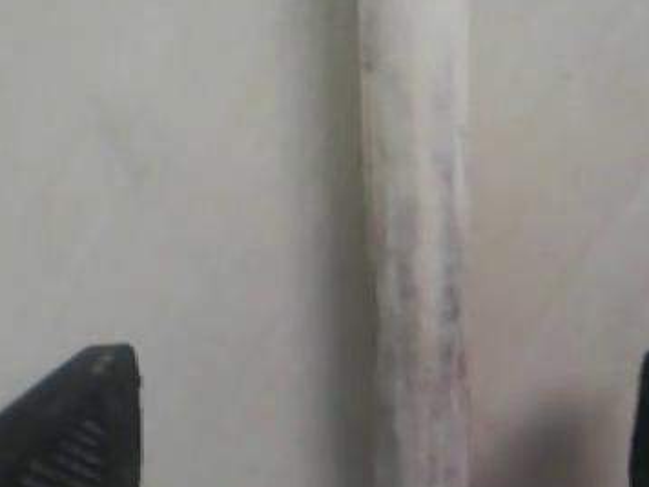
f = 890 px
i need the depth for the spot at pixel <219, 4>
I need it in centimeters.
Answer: ~12.1 centimeters
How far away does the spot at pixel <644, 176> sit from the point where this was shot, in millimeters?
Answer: ~122 millimeters
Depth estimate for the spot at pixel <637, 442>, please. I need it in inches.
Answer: ~4.6 inches
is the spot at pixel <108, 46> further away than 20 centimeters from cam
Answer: no
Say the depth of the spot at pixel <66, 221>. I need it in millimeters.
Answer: ~133 millimeters
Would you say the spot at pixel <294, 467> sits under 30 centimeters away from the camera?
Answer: yes
